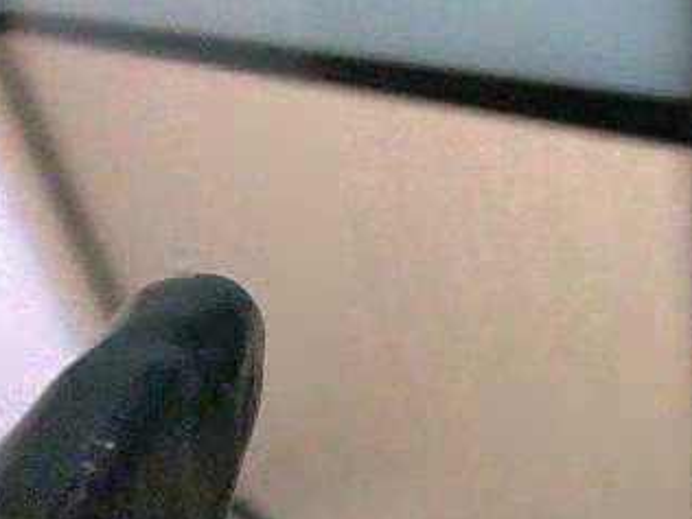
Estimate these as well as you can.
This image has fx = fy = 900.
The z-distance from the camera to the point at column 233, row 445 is 0.091 m.
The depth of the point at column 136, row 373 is 0.077 m.
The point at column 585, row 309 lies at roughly 0.421 m from the camera.
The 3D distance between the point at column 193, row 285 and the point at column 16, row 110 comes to 0.889 m.
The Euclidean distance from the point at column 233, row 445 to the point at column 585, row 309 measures 0.354 m.
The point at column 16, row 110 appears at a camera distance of 0.922 m.
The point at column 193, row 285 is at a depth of 0.097 m.
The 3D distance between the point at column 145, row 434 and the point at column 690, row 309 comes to 0.341 m.
